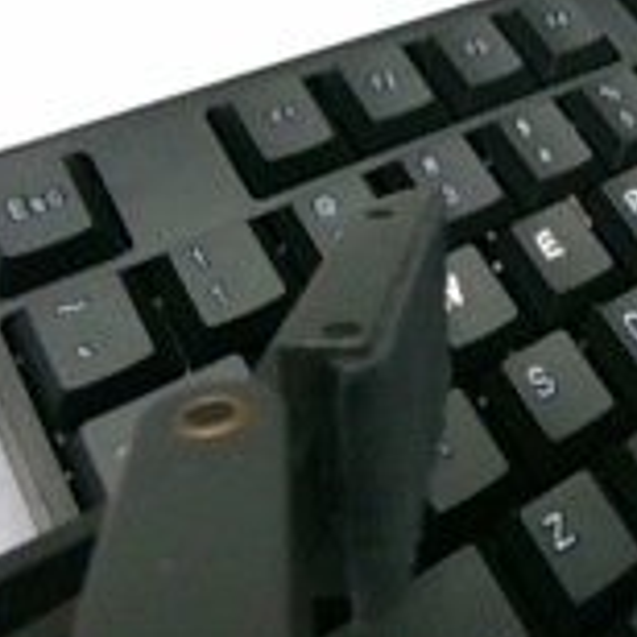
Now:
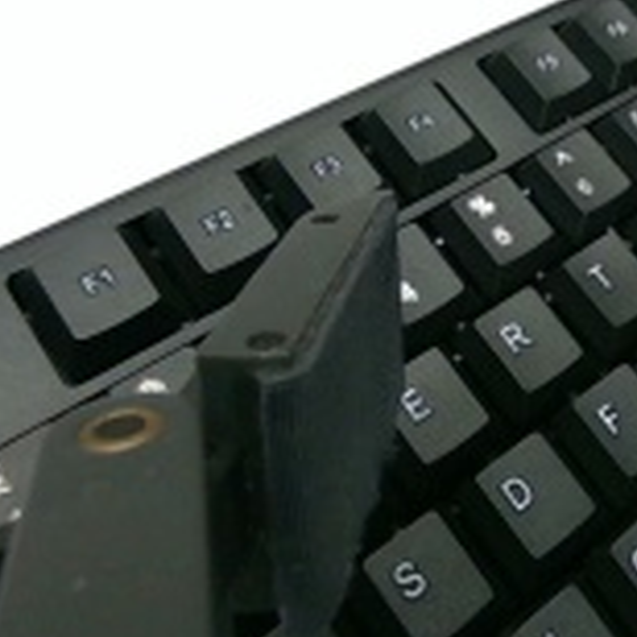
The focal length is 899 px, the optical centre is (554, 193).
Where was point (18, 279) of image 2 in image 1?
[215, 113]
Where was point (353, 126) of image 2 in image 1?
[498, 19]
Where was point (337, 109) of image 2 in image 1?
[483, 6]
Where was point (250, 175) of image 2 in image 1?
[409, 50]
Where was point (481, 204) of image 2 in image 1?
[608, 92]
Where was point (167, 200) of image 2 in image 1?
[343, 62]
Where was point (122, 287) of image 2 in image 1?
[303, 123]
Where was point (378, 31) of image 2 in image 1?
out of view
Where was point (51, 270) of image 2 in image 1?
[246, 105]
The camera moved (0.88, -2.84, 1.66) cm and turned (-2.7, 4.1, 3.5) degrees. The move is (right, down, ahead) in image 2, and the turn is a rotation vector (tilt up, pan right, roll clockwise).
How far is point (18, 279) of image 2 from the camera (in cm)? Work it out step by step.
In image 1: (215, 113)
Lens distortion: small
Without the rotation = (215, 113) rotated by (2.7, -4.1, -3.5) degrees = (132, 91)
Shift in y = 91 - 279 = -188 px
Pixels from centre = 91 - 193 = -102 px
Depth = (focal length × move down - pixels from centre × move ahead) / shift = (899 × (-2.84) - (-102) × 1.66) / (-188) = (-2553.16 - (-169.32)) / (-188) = -2383.84 / (-188) = 12.7 cm
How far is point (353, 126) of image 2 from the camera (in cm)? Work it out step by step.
In image 1: (498, 19)
Lens distortion: small
Without the rotation = (498, 19) rotated by (2.7, -4.1, -3.5) degrees = (420, -21)
Shift in y = -21 - 126 = -147 px
Pixels from centre = -21 - 193 = -214 px
Depth = (focal length × move down - pixels from centre × move ahead) / shift = (899 × (-2.84) - (-214) × 1.66) / (-147) = (-2553.16 - (-355.24)) / (-147) = -2197.92 / (-147) = 15.0 cm
